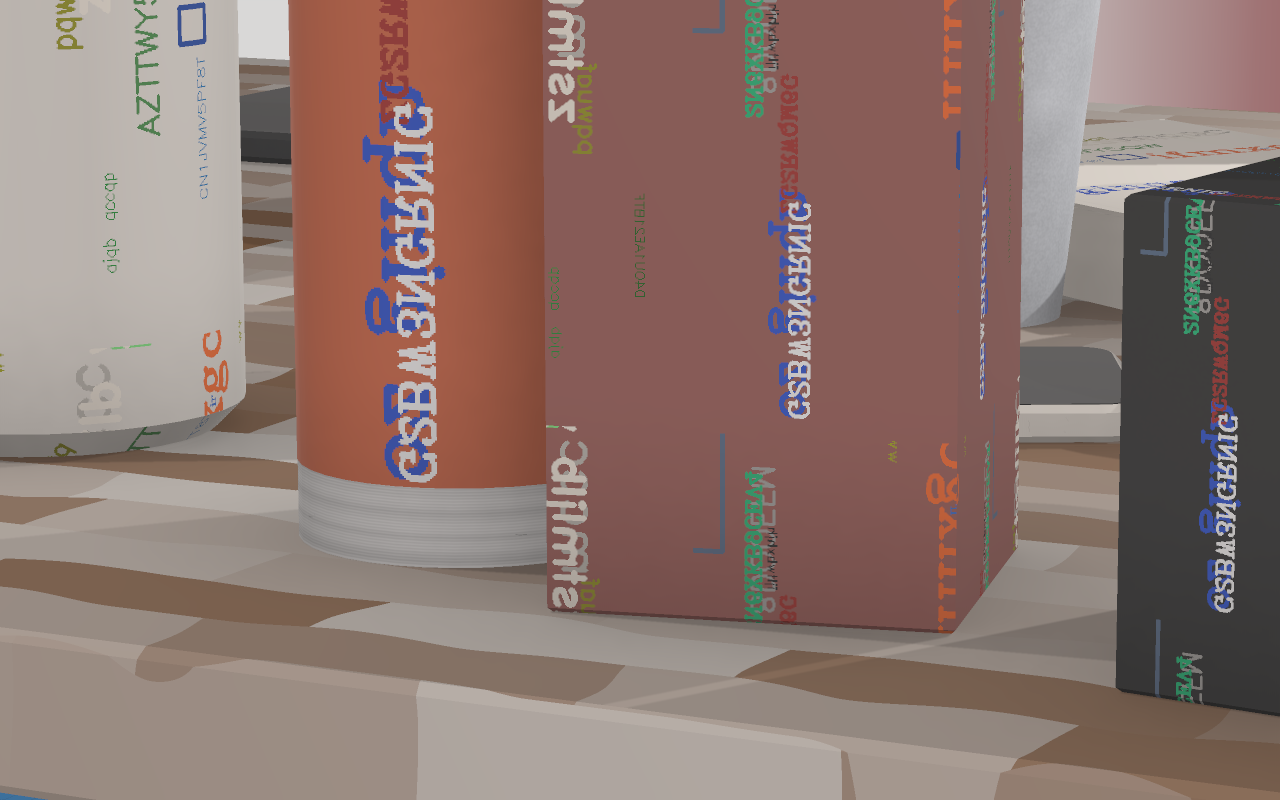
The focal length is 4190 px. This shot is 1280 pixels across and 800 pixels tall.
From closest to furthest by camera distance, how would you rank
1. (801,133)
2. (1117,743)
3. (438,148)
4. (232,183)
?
(1117,743)
(801,133)
(438,148)
(232,183)

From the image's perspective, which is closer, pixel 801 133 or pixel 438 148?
pixel 801 133

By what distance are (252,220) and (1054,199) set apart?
0.285 metres

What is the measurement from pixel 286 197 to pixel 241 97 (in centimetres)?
17.8

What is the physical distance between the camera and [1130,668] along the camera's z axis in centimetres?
68.0

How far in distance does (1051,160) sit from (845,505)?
0.314 m

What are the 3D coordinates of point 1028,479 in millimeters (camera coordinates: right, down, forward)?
(79, 16, 849)

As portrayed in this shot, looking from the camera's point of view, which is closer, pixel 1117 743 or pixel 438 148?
pixel 1117 743

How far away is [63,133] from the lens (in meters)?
0.857

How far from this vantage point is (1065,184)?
1.026 meters

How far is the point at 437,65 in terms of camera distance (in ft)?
2.477

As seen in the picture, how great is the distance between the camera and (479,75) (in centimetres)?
75.5

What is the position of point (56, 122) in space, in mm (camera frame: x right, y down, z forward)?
(-119, -57, 856)

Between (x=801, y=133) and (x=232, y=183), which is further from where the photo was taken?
(x=232, y=183)

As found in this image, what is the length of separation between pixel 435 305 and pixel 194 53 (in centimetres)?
13.4

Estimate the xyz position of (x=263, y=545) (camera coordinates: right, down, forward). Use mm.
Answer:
(-71, 28, 792)

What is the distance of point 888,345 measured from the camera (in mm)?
714

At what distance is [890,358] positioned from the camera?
71.4 centimetres

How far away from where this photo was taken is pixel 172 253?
874mm

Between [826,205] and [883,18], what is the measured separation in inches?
1.32

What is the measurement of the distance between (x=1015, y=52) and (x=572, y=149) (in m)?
0.089

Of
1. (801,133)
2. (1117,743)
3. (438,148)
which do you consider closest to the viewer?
(1117,743)

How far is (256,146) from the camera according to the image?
1.335 m
